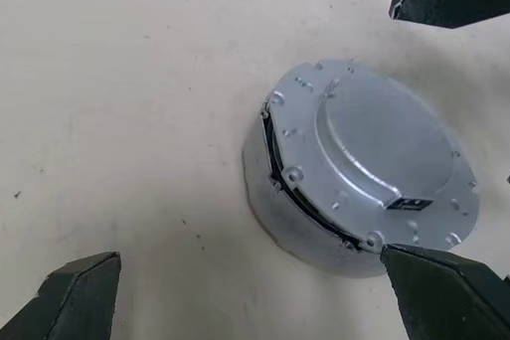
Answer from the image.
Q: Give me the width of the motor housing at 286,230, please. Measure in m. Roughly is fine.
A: 0.09 meters.
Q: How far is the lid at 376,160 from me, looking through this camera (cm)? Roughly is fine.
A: 14 centimeters.
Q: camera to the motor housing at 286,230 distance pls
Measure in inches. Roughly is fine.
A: 6 inches.
